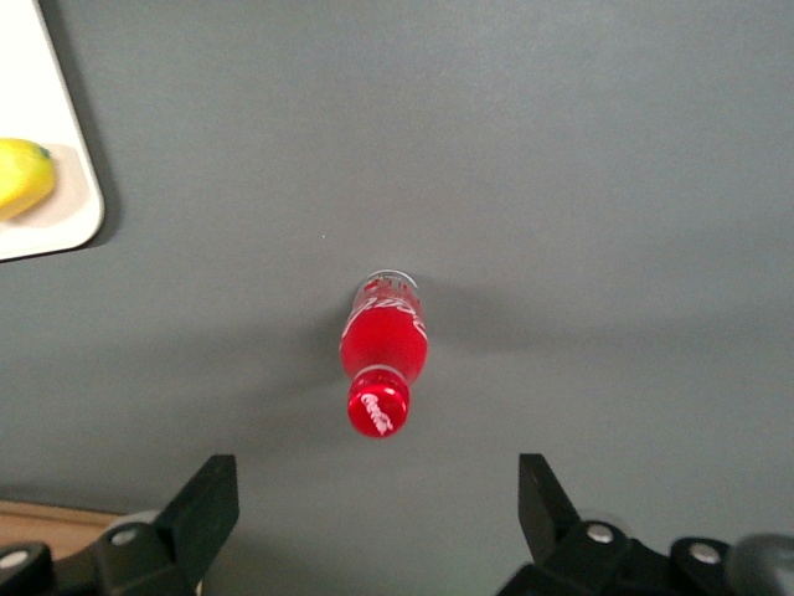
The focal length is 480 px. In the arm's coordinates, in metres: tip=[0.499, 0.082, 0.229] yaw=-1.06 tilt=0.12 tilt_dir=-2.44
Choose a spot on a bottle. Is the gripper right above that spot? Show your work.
Bottle: at (385, 335)
Where the gripper would land: (377, 400)
Gap right in the image ~ 0.003 m
Gap up in the image ~ 0.009 m
Image right, in the arm's axes = (cos(yaw), sin(yaw)) = (cos(-1.06), sin(-1.06)) = (0.489, -0.872)
Image up, in the arm's axes = (-sin(yaw), cos(yaw)) = (0.872, 0.489)
Move = gap right * image right + gap up * image up = 0.003 * (0.489, -0.872) + 0.009 * (0.872, 0.489) = (0.009, 0.002) m
Target = tip + move = (0.499, 0.082) + (0.009, 0.002) = (0.508, 0.084) m
Distance to move = sqrt(0.009**2 + 0.002**2) = 0.009 m
Lined up (within 0.02 m)? 0.009 < 0.02, so yes
